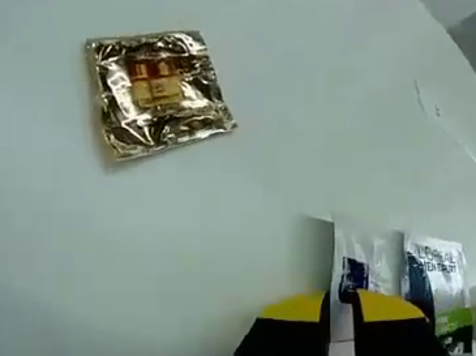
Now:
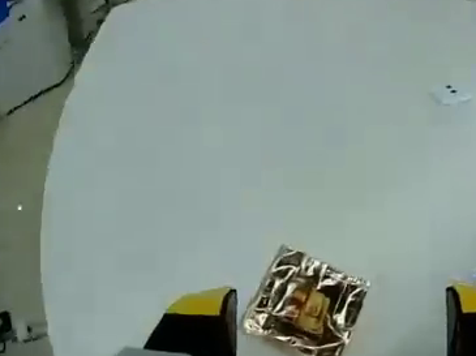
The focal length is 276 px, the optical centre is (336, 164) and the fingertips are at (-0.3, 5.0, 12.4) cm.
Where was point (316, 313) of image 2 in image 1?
[154, 91]
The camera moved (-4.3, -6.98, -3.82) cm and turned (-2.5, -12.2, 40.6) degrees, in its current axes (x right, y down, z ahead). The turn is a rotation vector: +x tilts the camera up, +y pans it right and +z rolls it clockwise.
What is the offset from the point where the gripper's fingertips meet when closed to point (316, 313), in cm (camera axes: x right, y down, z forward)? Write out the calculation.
In image 1: (154, 91)
Lens distortion: too large to triangulate
Estimated depth ≈ 14.6 cm
Right of the camera ≈ -1.2 cm
Down from the camera ≈ 8.8 cm
Offset = (right, down, depth) - fingertips = (-1.2, 8.8, 14.6) - (-0.3, 5.0, 12.4) = (-0.9, 3.8, 2.2) cm
Would closing now pinch that exact spot? no
